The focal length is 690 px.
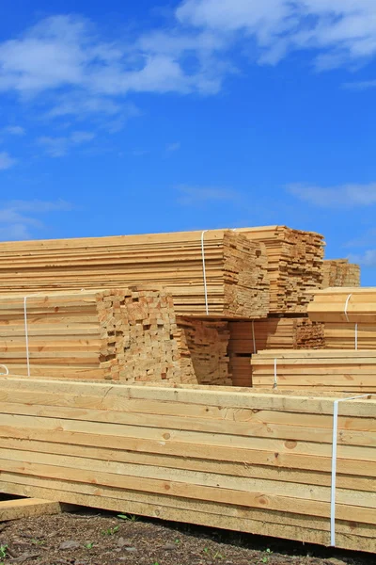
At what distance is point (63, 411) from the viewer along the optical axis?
629 cm

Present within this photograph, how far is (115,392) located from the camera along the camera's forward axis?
5.95 m

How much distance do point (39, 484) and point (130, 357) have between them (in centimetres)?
257

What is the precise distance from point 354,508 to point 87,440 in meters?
2.37

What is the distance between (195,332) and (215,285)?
1255 millimetres

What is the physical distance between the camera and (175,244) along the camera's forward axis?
1131 cm

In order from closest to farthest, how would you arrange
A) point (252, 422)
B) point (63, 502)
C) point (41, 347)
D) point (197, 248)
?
point (252, 422) < point (63, 502) < point (41, 347) < point (197, 248)

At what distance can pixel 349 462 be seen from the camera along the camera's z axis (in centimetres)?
496

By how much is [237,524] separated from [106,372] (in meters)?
3.24

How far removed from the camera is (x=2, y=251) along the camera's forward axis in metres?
13.0

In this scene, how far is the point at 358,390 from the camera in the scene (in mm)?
9289

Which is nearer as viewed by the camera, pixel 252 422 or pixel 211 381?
pixel 252 422

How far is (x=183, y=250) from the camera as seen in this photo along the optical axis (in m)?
11.3

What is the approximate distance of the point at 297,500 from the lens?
5137 millimetres

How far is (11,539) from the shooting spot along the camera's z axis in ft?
18.5

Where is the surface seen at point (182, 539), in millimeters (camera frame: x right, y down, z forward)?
(-41, 2034, 5508)

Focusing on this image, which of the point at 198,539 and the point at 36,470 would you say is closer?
the point at 198,539

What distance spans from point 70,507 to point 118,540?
1.10 metres

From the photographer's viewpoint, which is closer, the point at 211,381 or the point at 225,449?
the point at 225,449

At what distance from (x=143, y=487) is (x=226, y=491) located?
0.78 m

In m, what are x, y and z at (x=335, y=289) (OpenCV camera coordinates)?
(2.30, 0.11, 10.87)

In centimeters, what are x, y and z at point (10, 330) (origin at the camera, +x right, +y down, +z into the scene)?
(-225, 62, 882)

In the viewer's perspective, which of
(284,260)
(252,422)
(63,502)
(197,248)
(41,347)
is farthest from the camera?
(284,260)
